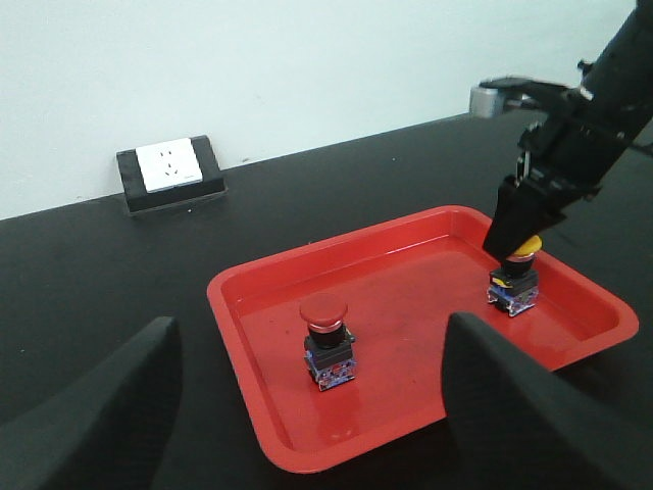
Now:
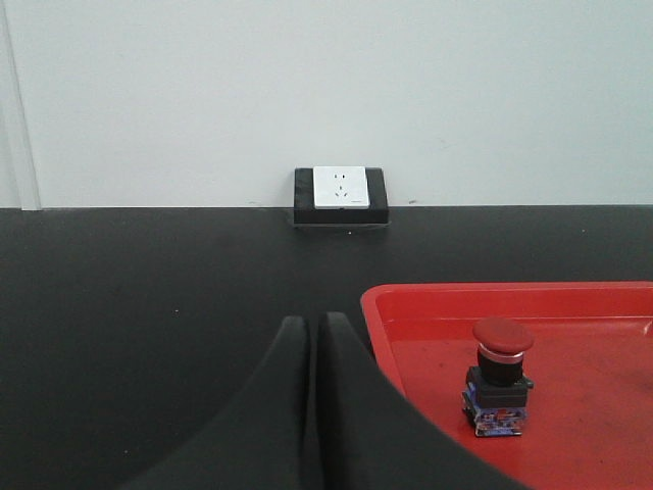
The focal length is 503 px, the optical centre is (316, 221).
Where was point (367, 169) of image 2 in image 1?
[193, 140]
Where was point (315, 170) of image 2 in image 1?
[139, 152]
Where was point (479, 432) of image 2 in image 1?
[321, 387]
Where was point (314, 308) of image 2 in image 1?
[167, 306]
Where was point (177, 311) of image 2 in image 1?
[24, 350]
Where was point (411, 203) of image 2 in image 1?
[244, 162]
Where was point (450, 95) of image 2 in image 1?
[255, 51]
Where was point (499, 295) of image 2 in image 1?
[327, 251]
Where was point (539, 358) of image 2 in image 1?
[363, 301]
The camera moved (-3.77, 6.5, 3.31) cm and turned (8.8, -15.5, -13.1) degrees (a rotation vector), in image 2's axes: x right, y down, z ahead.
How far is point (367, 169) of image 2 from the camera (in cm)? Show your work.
Same point in image 1: (193, 140)
Lens distortion: small
Without the rotation = (193, 140) rotated by (-8.8, 15.5, 13.1) degrees = (343, 209)
Disparity in y = 209 - 169 = 40 px
Pixels from centre = 209 - 221 = -12 px
Depth = (focal length × move down - pixels from centre × move ahead) / disparity = (503 × 6.5 - (-12) × 3.31) / 40 = (3269.5 - (-39.72)) / 40 = 3309.22 / 40 = 82.7 cm
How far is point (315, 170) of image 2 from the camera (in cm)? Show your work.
Same point in image 1: (139, 152)
Lens distortion: small
Without the rotation = (139, 152) rotated by (-8.8, 15.5, 13.1) degrees = (292, 210)
Disparity in y = 210 - 170 = 40 px
Pixels from centre = 210 - 221 = -11 px
Depth = (focal length × move down - pixels from centre × move ahead) / disparity = (503 × 6.5 - (-11) × 3.31) / 40 = (3269.5 - (-36.41)) / 40 = 3305.91 / 40 = 82.6 cm
